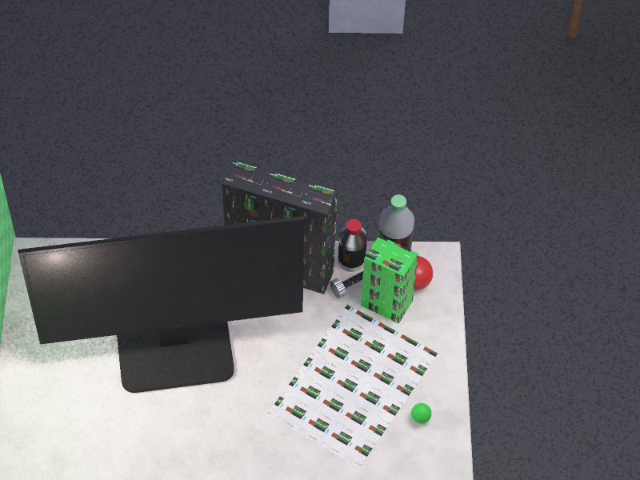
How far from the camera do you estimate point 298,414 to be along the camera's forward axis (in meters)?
3.187

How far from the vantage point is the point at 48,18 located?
15.187 feet

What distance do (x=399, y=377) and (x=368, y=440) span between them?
0.500 feet

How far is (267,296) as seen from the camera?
3.145 metres

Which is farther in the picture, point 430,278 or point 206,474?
point 430,278

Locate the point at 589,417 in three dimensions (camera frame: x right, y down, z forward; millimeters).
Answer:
(640, 422, 3943)

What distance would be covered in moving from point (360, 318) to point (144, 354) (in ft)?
1.427

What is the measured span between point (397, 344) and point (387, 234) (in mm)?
218

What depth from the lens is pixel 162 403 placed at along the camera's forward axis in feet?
10.487

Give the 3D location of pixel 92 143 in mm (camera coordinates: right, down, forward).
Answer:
(-602, -255, 4382)

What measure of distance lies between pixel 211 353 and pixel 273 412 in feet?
0.576

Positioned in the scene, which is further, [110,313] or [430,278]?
[430,278]

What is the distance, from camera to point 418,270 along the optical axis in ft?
10.838

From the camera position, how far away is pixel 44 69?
452.4 cm

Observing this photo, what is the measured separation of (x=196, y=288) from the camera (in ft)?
10.118

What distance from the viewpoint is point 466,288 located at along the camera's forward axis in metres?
4.143

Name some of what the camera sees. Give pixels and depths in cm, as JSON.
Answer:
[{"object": "box", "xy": [389, 279], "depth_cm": 319.8}]
